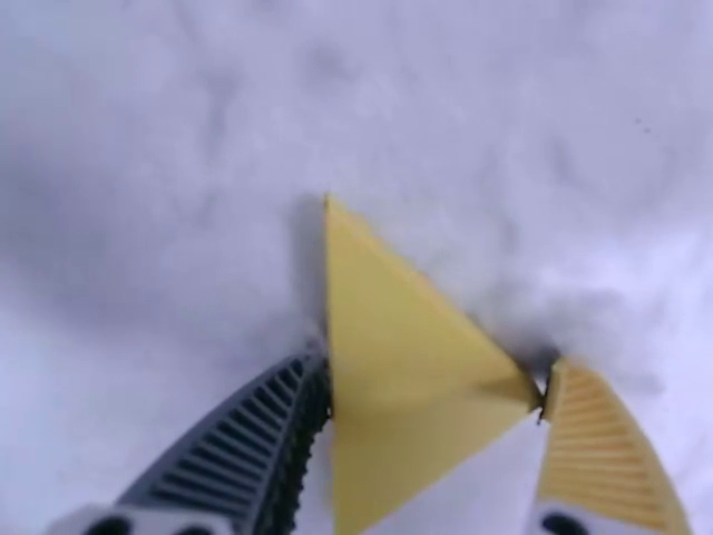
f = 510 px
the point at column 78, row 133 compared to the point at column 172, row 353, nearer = the point at column 78, row 133
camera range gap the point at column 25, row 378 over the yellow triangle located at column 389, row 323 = 1.0 inches
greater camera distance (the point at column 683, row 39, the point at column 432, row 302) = the point at column 432, row 302
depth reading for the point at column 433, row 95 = 3.4 inches
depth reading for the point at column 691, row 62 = 3.2 inches
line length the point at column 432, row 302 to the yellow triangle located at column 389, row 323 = 0.4 inches
